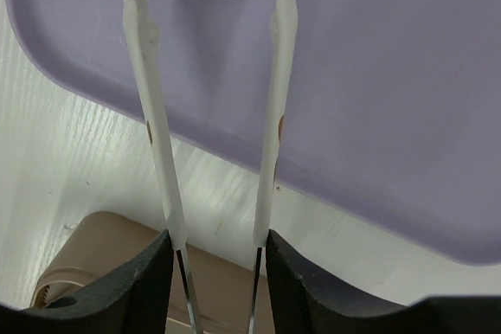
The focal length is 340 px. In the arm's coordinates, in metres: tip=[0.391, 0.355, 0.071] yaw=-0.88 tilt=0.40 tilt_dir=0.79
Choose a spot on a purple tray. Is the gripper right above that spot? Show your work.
Purple tray: at (392, 136)
Going straight down, the gripper lands at: (223, 181)
Error right in the picture ≈ 0.091 m
Error up in the picture ≈ 0.030 m
Picture right, in the arm's axes = (cos(yaw), sin(yaw)) = (cos(-0.88), sin(-0.88)) = (0.637, -0.771)
Picture up, in the arm's axes = (-sin(yaw), cos(yaw)) = (0.771, 0.637)
Move = error right · picture right + error up · picture up = 0.091 · (0.637, -0.771) + 0.030 · (0.771, 0.637) = (0.081, -0.051) m
Target = tip + move = (0.391, 0.355) + (0.081, -0.051) = (0.472, 0.304) m
Distance to move = √(0.081² + (-0.051)²) = 0.096 m
Lined up (within 0.02 m)? 0.096 ≥ 0.02, so no
